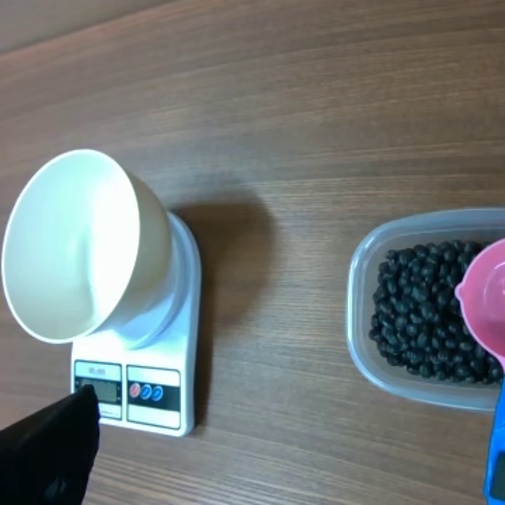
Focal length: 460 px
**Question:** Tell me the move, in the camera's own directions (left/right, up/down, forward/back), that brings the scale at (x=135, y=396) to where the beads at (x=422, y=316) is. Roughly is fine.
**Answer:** right: 246 millimeters / up: 96 millimeters / back: 135 millimeters

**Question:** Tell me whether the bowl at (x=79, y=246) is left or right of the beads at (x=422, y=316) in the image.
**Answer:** left

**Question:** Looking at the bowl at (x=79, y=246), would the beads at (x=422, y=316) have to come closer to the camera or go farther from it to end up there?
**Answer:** farther

